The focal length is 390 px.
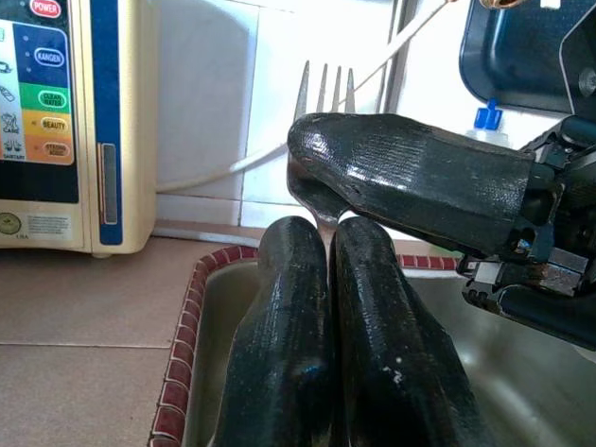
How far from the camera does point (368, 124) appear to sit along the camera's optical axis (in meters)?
0.11

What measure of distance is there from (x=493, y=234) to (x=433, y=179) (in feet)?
0.07

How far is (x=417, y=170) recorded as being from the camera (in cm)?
10.2

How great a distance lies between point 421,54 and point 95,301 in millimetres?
480

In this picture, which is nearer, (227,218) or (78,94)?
(78,94)

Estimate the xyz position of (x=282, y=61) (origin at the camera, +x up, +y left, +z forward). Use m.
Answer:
(0.201, 0.019, 0.472)

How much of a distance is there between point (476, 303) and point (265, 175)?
0.41 metres

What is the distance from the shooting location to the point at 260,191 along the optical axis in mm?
514

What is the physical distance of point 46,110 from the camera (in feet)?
0.95

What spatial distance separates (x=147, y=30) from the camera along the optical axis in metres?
0.32

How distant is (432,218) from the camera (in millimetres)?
102

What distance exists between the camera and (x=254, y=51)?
463 millimetres

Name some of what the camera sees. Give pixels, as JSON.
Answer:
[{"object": "tines", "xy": [322, 94]}]

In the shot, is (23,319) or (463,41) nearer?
(23,319)

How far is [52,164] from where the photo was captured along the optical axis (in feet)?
1.00

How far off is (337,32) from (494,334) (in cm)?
44.2

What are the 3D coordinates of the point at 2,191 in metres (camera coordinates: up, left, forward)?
(0.026, 0.234, 0.302)

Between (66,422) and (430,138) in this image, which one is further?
(66,422)
